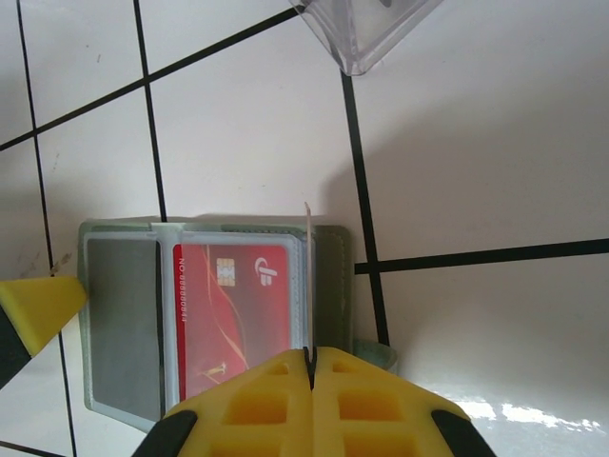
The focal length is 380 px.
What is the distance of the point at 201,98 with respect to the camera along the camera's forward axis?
0.544ft

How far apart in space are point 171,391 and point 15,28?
239mm

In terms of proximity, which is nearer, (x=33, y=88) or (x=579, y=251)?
(x=579, y=251)

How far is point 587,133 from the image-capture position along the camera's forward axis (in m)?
0.103

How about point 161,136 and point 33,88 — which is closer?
point 161,136

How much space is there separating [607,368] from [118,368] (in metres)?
0.202

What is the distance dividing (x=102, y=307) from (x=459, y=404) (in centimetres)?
17.2

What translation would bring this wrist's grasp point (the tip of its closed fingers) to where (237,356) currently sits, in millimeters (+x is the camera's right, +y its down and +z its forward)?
(-28, 14, 55)

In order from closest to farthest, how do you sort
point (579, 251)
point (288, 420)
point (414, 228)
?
point (288, 420)
point (579, 251)
point (414, 228)

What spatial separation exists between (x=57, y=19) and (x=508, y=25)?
0.761 ft

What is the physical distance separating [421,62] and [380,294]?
7.9 cm

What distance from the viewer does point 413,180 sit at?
0.126 metres

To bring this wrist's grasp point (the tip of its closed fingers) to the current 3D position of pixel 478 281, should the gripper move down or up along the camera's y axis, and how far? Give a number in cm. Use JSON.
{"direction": "up", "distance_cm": 1.9}

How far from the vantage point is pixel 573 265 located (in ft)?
0.348

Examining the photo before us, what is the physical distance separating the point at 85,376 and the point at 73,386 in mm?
19

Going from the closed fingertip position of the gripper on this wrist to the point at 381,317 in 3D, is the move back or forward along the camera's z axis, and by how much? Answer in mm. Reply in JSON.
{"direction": "forward", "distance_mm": 40}

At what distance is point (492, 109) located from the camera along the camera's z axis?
11.4 centimetres

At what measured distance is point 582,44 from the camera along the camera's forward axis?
103mm

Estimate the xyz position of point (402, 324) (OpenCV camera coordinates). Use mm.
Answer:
(34, 32, 129)

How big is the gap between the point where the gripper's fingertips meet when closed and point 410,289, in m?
0.051

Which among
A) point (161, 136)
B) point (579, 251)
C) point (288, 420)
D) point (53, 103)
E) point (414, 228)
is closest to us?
point (288, 420)

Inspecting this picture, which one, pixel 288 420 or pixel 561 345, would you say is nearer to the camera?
pixel 288 420

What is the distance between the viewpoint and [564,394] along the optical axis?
0.109 m

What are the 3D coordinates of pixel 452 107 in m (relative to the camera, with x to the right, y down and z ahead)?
(0.047, -0.040, 0.119)

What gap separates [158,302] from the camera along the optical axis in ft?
0.566

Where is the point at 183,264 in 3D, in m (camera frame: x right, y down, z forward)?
(-0.052, 0.014, 0.161)

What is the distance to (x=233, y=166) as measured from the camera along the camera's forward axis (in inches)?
6.28
